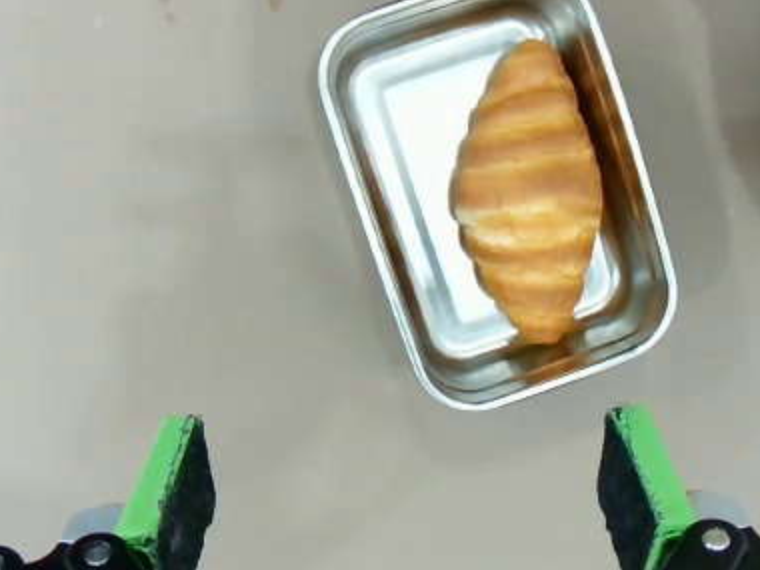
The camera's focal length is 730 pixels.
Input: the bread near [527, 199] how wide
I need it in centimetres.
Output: 6.9
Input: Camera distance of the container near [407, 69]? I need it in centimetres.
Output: 35.6
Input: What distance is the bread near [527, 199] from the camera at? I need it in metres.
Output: 0.322
